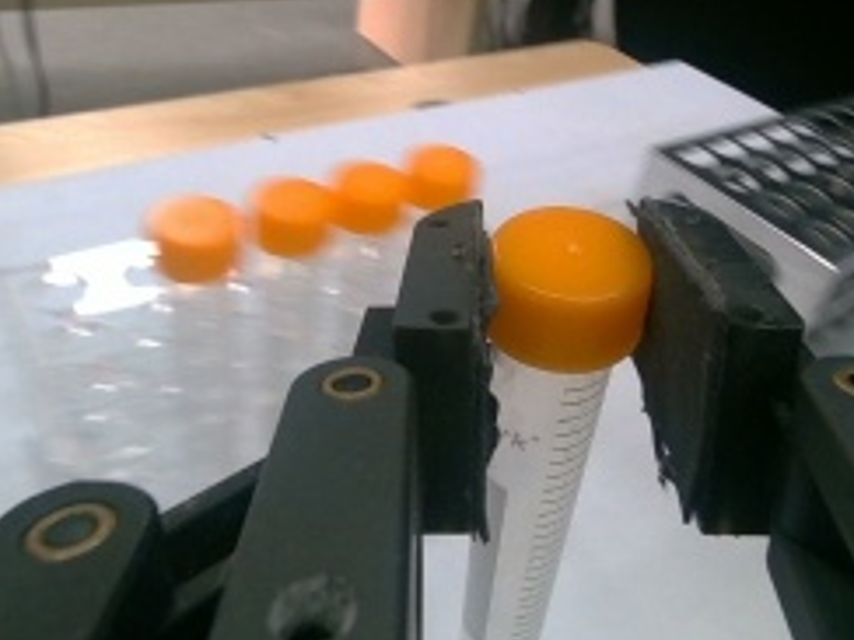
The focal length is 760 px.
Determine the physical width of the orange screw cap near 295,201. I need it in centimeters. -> 1.7 cm.
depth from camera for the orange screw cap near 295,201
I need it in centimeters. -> 18.6 cm.
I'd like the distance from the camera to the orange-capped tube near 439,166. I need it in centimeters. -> 21.2 cm.
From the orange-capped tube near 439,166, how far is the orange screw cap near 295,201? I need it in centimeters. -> 4.4 cm.
